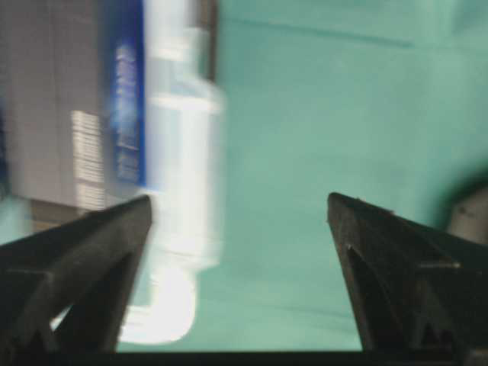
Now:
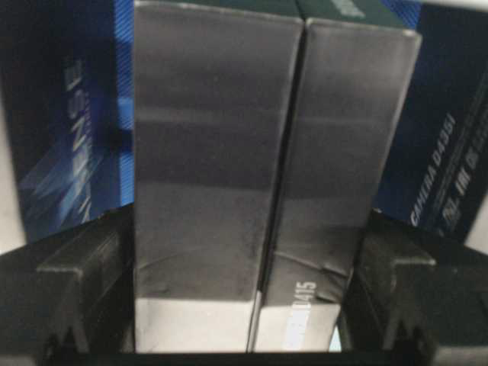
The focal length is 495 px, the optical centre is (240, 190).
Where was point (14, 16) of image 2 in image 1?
out of view
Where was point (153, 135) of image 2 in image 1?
out of view
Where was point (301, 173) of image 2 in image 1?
out of view
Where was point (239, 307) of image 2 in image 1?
out of view
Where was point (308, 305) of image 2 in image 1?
out of view
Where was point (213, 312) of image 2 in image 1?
out of view
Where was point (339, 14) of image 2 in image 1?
out of view
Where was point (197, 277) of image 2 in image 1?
out of view
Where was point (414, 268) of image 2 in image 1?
on the gripper
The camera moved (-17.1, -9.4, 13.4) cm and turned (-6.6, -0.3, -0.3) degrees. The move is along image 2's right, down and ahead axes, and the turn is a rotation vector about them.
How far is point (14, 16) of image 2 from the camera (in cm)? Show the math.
Same point in image 1: out of view, so can't triangulate
Depth ≈ 11.2 cm
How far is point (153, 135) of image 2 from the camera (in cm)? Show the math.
Same point in image 1: out of view, so can't triangulate
Depth ≈ 10.1 cm
